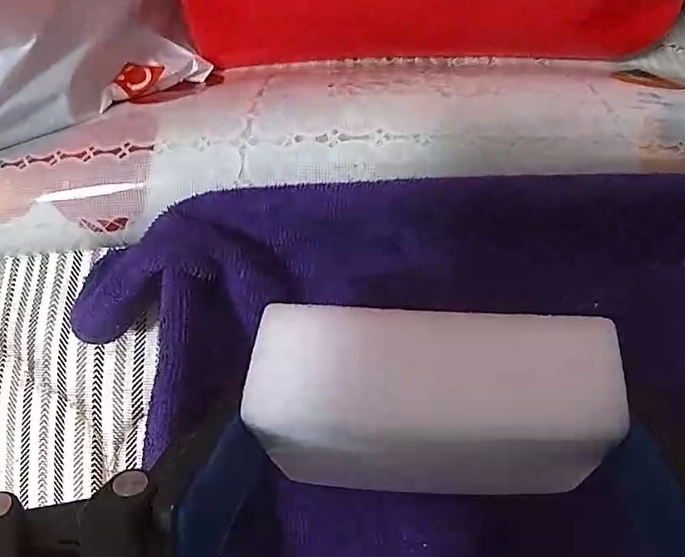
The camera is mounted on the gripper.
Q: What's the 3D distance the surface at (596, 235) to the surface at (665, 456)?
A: approx 3.9in
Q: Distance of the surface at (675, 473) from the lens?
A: Looks like 2.7in.
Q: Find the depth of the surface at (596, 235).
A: I'd say 6.1in.
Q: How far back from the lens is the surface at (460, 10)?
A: Roughly 7.0in.
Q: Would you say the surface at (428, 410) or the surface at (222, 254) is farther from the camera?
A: The surface at (222, 254), I'd say.
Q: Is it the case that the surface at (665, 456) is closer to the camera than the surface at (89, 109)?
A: Yes.
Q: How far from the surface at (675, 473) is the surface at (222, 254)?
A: Straight line: 4.7in.
